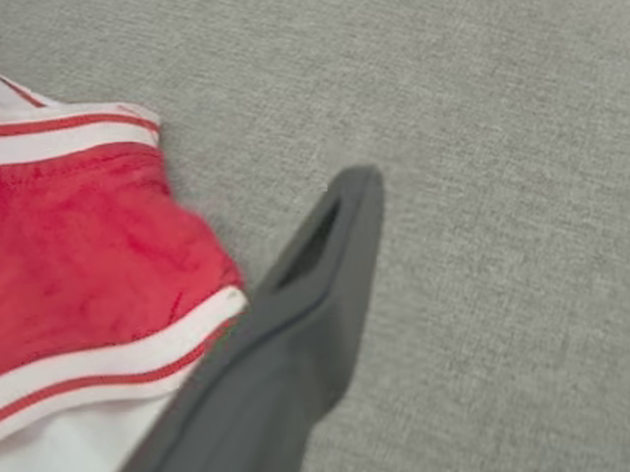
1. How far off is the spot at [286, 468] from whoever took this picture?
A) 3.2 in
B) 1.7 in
A) 3.2 in
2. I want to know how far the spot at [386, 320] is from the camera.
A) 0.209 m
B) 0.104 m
A) 0.209 m
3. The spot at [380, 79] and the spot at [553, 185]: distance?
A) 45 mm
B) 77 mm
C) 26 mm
B) 77 mm
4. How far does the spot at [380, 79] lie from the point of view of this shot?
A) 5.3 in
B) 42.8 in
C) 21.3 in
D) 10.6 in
D) 10.6 in
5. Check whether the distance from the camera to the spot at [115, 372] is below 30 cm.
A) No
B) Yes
B) Yes
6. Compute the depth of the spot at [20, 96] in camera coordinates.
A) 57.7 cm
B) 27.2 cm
B) 27.2 cm
